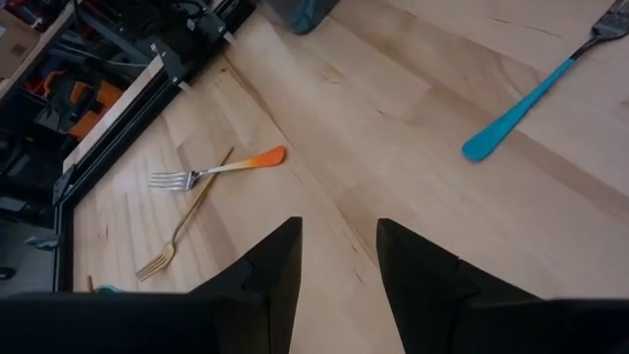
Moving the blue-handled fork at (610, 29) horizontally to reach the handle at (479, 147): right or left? left
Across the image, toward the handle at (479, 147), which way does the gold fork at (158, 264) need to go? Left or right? right
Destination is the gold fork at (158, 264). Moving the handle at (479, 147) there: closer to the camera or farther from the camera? farther
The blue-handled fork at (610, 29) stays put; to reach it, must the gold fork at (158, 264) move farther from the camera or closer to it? closer
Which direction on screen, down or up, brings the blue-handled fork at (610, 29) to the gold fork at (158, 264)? down
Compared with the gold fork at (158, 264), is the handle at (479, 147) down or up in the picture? up
